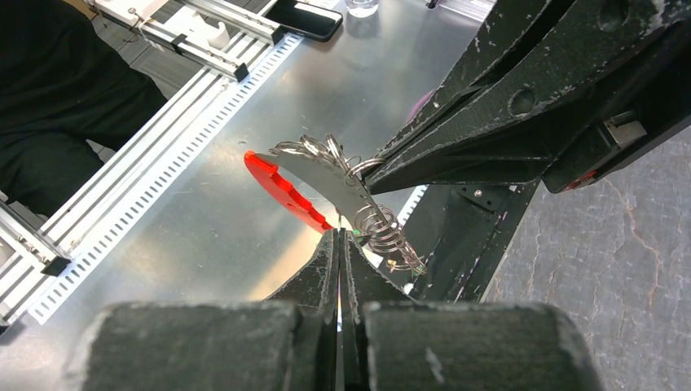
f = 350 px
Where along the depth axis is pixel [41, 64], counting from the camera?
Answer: I'd estimate 0.676 m.
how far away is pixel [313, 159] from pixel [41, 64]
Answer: roughly 0.809 m
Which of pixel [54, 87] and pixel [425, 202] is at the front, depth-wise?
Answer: The nearer one is pixel [425, 202].
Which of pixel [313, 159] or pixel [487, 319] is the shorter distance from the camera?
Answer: Pixel [487, 319] is nearer.
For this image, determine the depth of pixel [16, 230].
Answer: It's about 0.523 m away.
